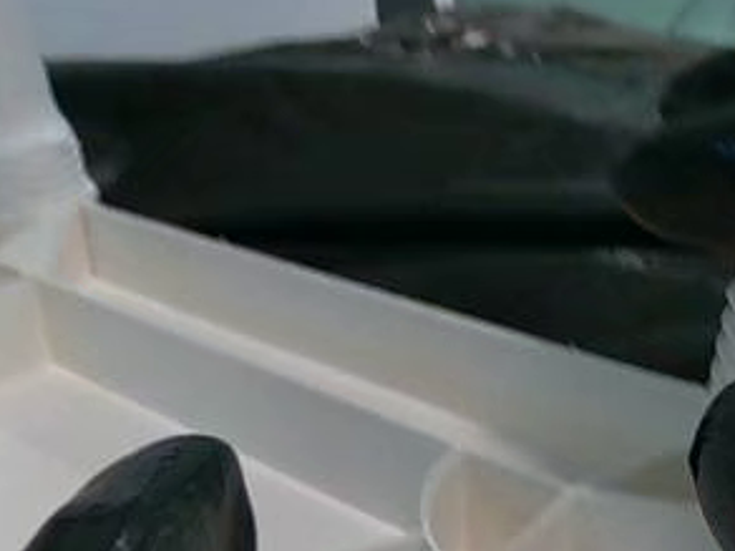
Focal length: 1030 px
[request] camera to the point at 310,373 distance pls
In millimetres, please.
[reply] 299 mm
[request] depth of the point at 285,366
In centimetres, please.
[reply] 30.2 cm
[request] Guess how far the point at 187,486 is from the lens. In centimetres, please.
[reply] 8.6 cm
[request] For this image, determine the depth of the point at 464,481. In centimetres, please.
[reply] 24.0 cm
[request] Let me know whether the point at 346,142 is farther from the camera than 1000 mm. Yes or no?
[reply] no
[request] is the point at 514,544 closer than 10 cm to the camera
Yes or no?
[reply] no
